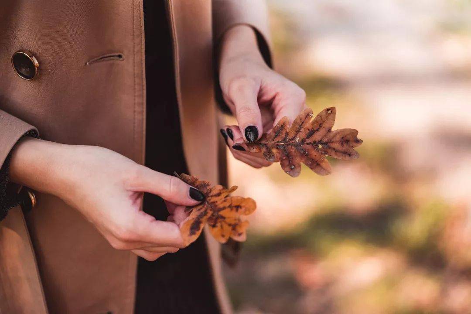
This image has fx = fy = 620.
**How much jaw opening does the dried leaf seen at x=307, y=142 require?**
5.7 cm.

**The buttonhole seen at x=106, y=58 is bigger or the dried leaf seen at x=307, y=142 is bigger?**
The dried leaf.

